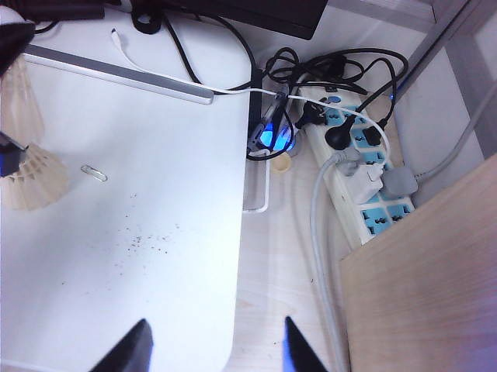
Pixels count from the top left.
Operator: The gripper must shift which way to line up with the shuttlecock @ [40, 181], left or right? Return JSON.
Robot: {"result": "left"}
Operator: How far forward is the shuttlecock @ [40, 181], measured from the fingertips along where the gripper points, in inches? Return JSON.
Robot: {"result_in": 7.9}
